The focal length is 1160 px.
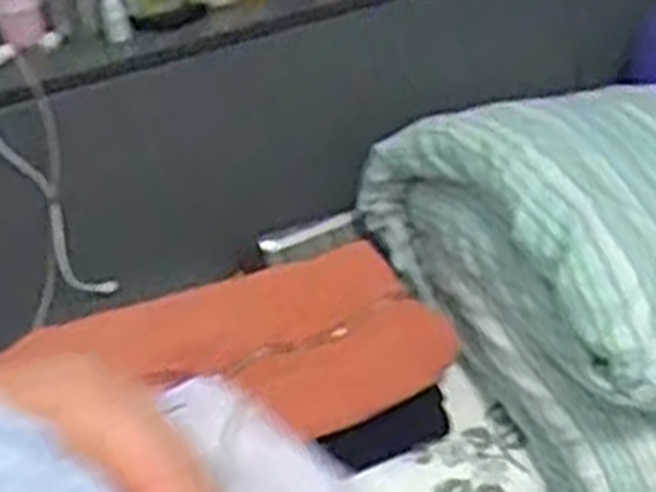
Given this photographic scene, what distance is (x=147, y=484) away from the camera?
0.575 feet

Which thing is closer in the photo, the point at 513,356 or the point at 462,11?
the point at 513,356

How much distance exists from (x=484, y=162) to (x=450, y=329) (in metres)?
0.19

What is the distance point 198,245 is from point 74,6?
1.130 feet

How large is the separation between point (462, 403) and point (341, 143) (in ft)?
1.50

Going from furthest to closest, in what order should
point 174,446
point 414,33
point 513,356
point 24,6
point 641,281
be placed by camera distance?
point 414,33
point 24,6
point 513,356
point 641,281
point 174,446

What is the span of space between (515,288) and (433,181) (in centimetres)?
17.6

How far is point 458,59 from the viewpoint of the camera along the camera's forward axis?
1436mm

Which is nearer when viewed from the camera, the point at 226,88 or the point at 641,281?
the point at 641,281

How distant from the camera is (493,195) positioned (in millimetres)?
1051

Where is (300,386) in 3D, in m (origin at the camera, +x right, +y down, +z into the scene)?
(-0.025, 0.129, 1.065)

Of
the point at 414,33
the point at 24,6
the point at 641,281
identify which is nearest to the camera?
the point at 641,281

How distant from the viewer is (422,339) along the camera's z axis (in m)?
1.14

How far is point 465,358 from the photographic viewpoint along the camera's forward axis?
1.16 m

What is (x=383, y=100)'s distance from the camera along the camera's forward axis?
1.44 m

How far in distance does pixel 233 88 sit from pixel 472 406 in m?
0.46

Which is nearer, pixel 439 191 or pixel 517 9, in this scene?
pixel 439 191

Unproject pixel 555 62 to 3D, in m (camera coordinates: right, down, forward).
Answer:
(0.290, -0.234, 1.477)

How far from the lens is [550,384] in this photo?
3.401 feet

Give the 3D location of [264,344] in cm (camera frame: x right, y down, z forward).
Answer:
(-5.9, 9.2, 108.3)

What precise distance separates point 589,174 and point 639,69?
369 mm

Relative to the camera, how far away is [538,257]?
992mm

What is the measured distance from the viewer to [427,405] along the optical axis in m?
1.10
